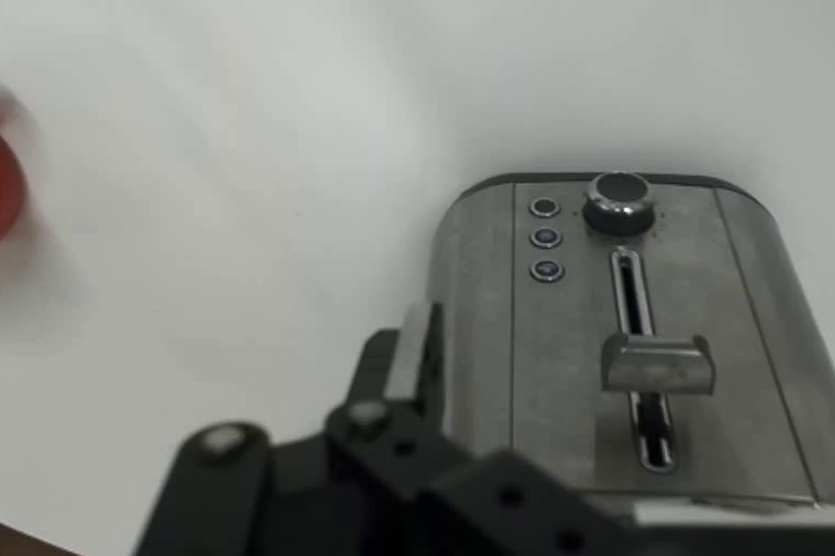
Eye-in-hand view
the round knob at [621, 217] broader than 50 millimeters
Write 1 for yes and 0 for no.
0
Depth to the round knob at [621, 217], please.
The round knob at [621, 217] sits about 281 millimeters away.
